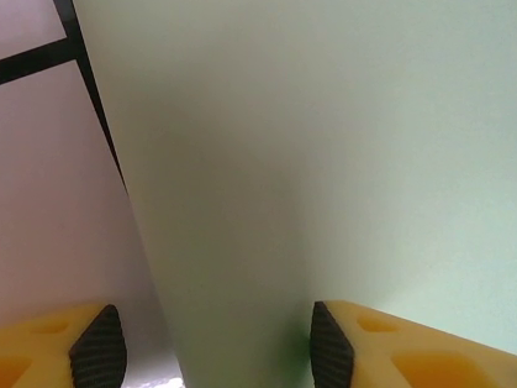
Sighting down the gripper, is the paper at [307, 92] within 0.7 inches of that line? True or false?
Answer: false
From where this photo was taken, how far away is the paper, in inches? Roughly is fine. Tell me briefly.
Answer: It's about 4 inches away.
